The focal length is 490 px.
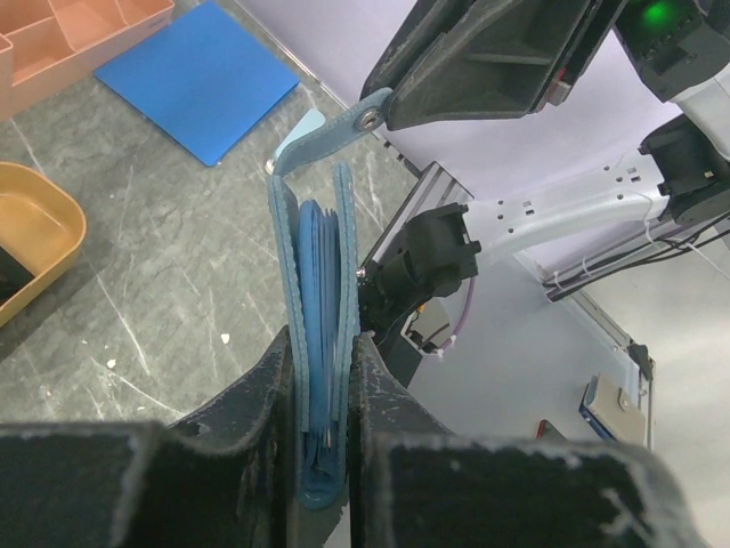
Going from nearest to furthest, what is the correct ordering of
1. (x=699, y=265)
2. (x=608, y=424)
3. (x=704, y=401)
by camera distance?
(x=608, y=424)
(x=699, y=265)
(x=704, y=401)

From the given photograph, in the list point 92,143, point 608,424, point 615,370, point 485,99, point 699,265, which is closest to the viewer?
point 485,99

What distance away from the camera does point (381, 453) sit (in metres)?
0.034

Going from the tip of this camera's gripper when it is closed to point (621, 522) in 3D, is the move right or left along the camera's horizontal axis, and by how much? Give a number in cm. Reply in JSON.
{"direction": "right", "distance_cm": 2.6}

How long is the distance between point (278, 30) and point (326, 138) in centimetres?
73.7

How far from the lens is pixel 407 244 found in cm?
57.3

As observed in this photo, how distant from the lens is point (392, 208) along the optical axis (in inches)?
28.72

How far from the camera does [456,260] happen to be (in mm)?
515

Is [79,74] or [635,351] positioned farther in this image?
[635,351]

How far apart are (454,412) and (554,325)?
1.009 ft

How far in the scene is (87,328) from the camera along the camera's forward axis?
419mm

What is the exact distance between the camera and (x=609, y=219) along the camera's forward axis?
50.0cm

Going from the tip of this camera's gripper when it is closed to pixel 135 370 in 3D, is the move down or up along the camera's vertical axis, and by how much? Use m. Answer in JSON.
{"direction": "down", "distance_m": 0.067}

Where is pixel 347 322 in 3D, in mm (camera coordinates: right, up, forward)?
(-4, -10, 106)

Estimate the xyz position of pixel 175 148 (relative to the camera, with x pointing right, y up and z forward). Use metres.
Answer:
(-0.216, 0.142, 0.553)

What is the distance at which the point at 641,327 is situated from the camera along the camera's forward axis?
1.041 m

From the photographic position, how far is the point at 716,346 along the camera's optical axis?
1.022m

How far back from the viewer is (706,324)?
100.0 centimetres

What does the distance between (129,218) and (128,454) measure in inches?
20.04

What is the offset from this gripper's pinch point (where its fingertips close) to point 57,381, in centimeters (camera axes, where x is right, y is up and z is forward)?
(-24.0, -6.9, 24.1)

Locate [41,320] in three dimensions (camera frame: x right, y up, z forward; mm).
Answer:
(-271, -39, 402)

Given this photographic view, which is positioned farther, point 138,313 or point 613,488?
point 138,313

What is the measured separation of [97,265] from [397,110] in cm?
38.7

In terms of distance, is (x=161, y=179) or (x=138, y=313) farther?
(x=161, y=179)

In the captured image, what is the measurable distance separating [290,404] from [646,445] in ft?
2.727

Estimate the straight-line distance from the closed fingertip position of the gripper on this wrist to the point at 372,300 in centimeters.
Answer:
45.4

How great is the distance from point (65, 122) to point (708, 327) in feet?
3.772
